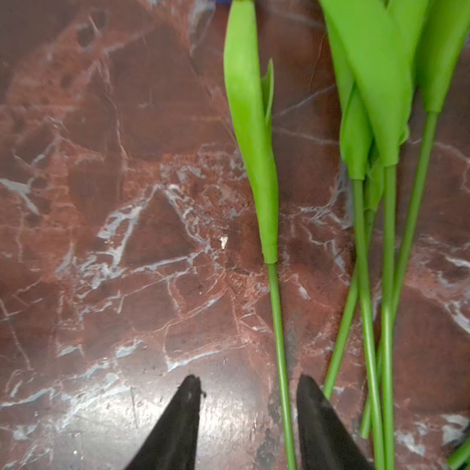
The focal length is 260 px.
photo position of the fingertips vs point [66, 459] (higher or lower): higher
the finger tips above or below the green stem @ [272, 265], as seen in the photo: below
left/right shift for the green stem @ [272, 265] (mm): 16 to the right
